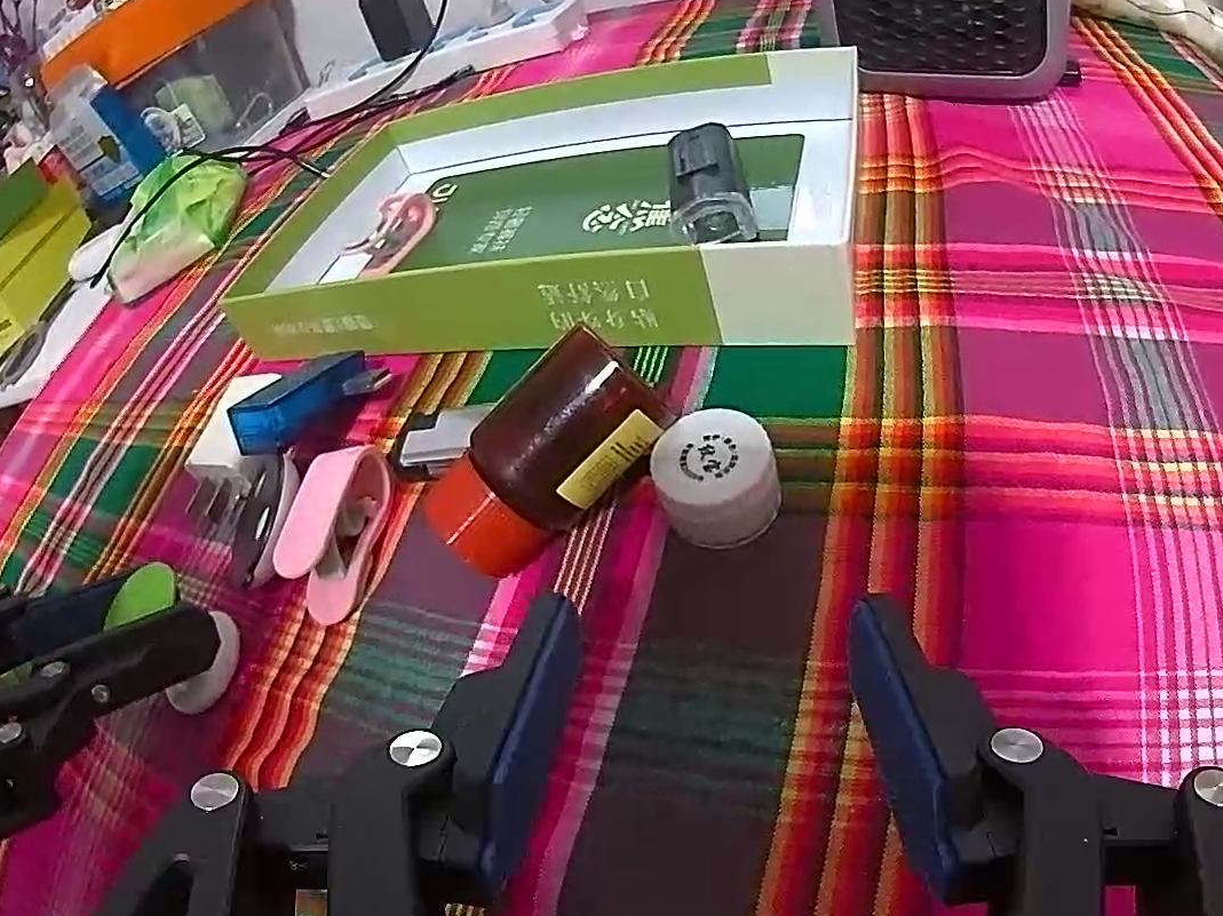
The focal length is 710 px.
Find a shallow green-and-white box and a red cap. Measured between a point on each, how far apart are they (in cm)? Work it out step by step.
Shallow green-and-white box: at (544, 181), depth: about 29.1 cm
Red cap: at (468, 516), depth: about 14.4 cm
Gap across the image: about 13.1 cm
Depth gap = 29.1 - 14.4 = 14.7 cm
Distance = sqrt(gap across the image^2 + depth gap^2) = sqrt(13.1^2 + 14.7^2) = 19.7 cm
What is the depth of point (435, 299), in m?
0.20
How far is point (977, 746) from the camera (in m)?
0.08
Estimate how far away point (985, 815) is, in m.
0.07
